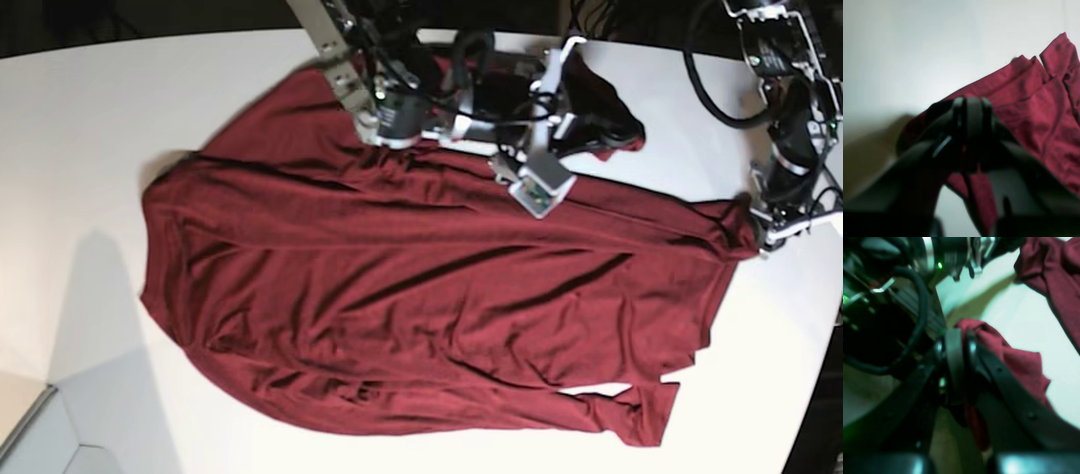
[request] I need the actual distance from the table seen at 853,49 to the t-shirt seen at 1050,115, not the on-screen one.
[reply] I'd say 244mm.
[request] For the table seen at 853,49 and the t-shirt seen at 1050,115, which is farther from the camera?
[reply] The t-shirt sits farther back.
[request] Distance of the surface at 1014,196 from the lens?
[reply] I'd say 69mm.
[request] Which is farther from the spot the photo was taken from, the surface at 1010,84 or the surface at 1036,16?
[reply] It would be the surface at 1036,16.
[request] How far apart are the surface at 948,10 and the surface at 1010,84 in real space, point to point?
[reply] Straight line: 108mm.
